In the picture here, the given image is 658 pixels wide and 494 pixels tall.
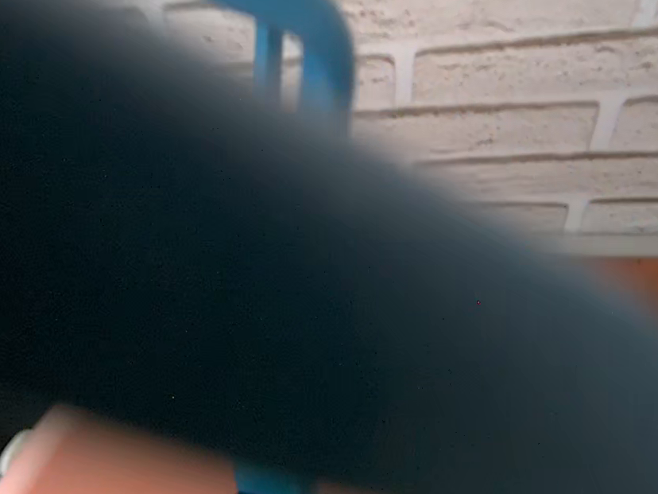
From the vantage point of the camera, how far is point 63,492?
0.624 feet

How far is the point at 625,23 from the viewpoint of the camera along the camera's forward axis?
36.7 centimetres

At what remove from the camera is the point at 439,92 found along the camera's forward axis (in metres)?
0.419

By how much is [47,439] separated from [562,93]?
0.388m

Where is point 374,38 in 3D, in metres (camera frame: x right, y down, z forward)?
(0.031, -0.142, 0.390)

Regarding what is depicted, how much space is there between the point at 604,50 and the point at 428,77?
0.117 m

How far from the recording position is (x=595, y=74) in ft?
1.292

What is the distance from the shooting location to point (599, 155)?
1.441 feet

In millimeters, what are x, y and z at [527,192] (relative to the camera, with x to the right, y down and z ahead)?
(165, -44, 470)

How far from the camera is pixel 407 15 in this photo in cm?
37.9

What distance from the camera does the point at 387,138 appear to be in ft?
1.443

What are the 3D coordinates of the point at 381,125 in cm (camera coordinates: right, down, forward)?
(4.0, -9.3, 43.7)

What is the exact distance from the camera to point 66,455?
0.195 meters

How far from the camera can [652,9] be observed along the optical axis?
1.178 ft
